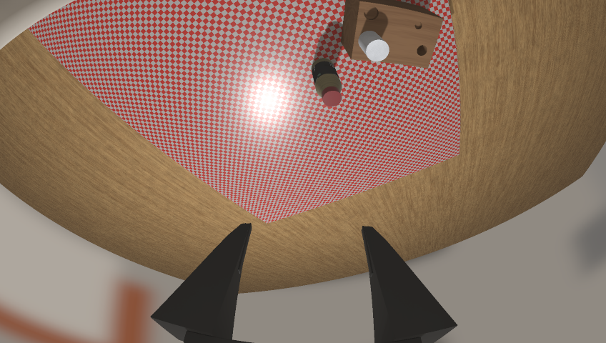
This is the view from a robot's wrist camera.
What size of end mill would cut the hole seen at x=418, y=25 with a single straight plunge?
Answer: 1.3 cm.
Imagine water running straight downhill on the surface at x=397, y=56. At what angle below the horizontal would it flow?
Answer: 0°.
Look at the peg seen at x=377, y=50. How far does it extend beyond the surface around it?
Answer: 3.9 cm.
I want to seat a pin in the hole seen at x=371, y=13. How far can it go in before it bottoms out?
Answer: 0.6 cm.
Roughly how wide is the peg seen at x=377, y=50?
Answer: 3.3 cm.
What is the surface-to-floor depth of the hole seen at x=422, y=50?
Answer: 2.4 cm.
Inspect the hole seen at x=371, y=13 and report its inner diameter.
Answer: 2.2 cm.
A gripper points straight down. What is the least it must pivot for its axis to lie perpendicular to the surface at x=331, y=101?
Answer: 0°.
